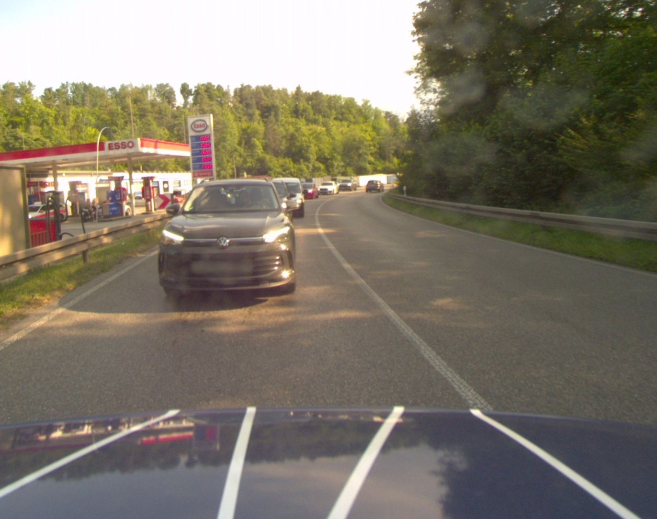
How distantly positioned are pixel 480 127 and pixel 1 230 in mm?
20351

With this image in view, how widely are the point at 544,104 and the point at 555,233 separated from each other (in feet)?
26.0

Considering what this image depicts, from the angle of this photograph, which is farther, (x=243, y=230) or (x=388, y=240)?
(x=388, y=240)

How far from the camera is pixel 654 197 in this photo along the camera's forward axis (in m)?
9.99

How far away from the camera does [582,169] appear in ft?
48.1

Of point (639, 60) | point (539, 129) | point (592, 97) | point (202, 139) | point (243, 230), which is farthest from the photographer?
point (202, 139)

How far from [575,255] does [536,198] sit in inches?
284

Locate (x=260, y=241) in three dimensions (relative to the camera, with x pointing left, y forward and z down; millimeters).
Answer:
(870, 5322, -230)

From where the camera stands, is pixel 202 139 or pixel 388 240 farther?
pixel 202 139

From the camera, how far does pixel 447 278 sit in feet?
25.9

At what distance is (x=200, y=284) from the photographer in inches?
200

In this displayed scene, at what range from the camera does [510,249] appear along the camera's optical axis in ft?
36.8

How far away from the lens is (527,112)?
1534 cm

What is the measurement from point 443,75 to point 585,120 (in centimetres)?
1762

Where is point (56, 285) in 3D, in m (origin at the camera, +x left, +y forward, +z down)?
(4.46, 6.60, 0.46)

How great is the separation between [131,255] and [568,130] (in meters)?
13.8

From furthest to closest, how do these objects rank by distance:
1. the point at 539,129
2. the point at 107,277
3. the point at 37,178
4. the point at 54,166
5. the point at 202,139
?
the point at 37,178 → the point at 54,166 → the point at 202,139 → the point at 539,129 → the point at 107,277

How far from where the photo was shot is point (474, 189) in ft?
59.0

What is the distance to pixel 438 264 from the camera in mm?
8990

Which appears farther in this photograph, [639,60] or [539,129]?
[639,60]

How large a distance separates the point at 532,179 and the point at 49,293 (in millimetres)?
14993

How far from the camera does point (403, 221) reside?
18.3 m

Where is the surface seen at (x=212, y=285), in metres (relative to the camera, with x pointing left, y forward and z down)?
(1.40, 5.09, 0.30)
